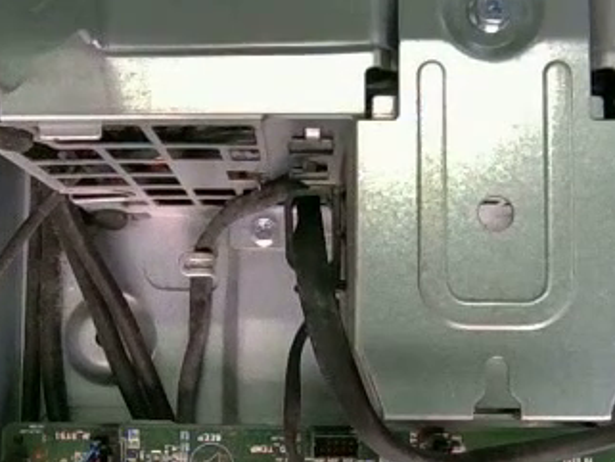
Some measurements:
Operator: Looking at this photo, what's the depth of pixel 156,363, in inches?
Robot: I'd say 8.9 inches.
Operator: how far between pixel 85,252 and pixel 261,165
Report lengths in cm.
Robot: Estimated: 7.3 centimeters.
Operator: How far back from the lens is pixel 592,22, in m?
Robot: Approximately 0.141 meters.
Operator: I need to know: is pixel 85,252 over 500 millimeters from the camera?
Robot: Nope
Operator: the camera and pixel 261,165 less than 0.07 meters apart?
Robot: Nope
